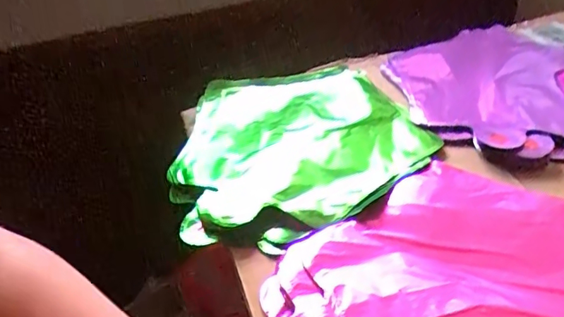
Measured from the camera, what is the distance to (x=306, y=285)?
0.347m

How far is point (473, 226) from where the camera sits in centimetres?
38.0

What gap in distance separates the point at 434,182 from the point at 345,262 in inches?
4.86

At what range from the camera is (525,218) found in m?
0.383

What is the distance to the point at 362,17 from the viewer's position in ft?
2.386

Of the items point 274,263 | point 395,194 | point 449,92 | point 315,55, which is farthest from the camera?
point 315,55

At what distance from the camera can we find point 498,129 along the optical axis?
0.468 m

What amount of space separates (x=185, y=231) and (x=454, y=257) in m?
0.213

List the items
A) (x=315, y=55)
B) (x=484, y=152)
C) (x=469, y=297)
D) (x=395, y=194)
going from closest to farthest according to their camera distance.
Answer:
(x=469, y=297) → (x=395, y=194) → (x=484, y=152) → (x=315, y=55)

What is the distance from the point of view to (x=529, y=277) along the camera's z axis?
34.0 centimetres

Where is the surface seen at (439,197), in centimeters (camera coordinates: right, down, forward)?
(13.1, 3.2, 41.1)

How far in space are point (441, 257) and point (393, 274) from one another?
0.137 feet

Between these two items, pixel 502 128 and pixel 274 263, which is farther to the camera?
pixel 502 128

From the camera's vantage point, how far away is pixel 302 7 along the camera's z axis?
550 mm

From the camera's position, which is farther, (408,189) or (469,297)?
(408,189)

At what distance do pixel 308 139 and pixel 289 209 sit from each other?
11.7 cm

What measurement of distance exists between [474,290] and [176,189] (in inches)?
10.65

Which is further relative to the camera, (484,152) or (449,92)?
(449,92)

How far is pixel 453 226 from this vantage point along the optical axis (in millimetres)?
382

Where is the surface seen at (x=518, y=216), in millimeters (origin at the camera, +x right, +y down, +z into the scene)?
(186, 45, 386)

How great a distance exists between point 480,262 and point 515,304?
0.037 m

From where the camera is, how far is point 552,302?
32.4 centimetres

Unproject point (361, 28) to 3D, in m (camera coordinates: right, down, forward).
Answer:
(0.120, -0.197, 0.750)
